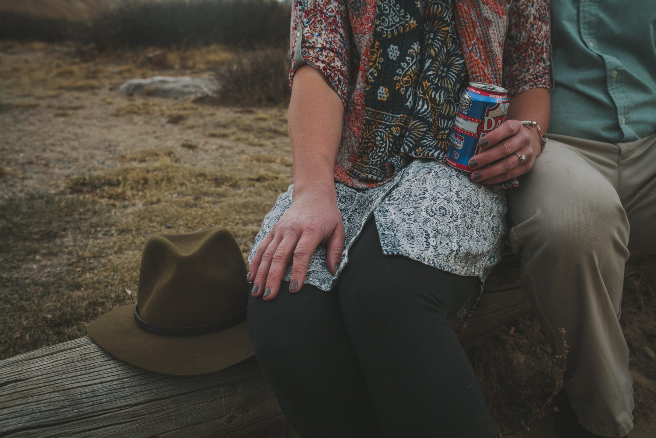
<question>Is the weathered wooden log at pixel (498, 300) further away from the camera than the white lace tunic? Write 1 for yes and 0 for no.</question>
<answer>1</answer>
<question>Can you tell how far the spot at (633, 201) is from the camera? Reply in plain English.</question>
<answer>Estimated at 79.7 cm.</answer>
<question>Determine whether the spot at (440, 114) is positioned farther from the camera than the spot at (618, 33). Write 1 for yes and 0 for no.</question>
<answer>0</answer>
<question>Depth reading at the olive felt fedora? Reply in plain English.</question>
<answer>I'd say 65.3 cm.</answer>
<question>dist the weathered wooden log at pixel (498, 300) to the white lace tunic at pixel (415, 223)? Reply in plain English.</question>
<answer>Roughly 37.2 cm.</answer>
